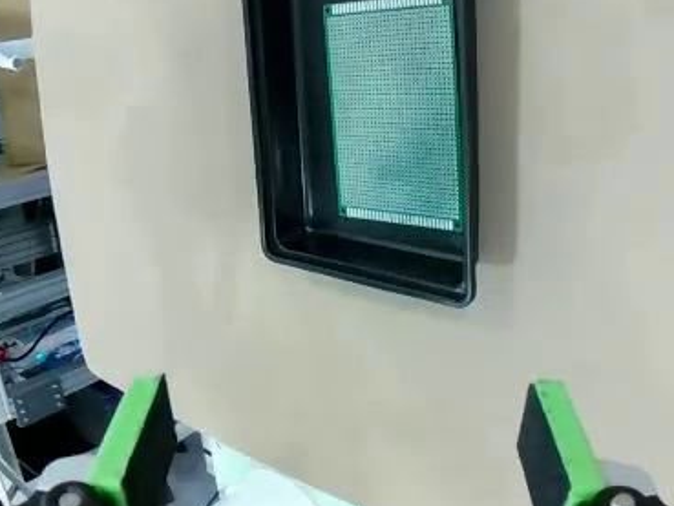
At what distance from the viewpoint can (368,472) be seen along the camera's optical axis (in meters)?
0.426

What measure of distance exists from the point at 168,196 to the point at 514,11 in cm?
29.5

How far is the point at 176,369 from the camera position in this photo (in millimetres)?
538

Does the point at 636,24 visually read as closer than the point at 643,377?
Yes

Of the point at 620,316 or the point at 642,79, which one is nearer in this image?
the point at 642,79

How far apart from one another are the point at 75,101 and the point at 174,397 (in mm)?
272

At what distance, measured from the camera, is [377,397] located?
40.0 cm

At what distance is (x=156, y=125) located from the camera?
46.1 cm

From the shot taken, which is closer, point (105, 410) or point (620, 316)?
point (620, 316)

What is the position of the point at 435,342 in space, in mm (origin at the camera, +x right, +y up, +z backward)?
(55, -50, -361)

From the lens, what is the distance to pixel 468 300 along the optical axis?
0.995 ft

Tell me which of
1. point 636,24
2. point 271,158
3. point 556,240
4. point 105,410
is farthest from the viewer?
point 105,410

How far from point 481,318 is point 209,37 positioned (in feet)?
0.804

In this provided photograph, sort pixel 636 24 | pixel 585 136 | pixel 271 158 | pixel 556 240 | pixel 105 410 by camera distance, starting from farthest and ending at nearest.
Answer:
pixel 105 410
pixel 271 158
pixel 556 240
pixel 585 136
pixel 636 24

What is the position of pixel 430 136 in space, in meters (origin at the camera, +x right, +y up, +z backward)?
(0.047, 0.059, -0.323)

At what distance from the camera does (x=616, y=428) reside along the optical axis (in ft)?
0.996

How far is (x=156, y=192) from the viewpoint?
485 mm

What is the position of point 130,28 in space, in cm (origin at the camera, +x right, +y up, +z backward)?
(-15.5, 16.6, -45.1)

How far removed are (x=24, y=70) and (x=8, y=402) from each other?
2.850 ft

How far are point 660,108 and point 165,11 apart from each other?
0.328 m

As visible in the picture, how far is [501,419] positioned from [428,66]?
19.3cm

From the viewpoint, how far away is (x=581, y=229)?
289 mm

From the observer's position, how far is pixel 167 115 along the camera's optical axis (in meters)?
0.451
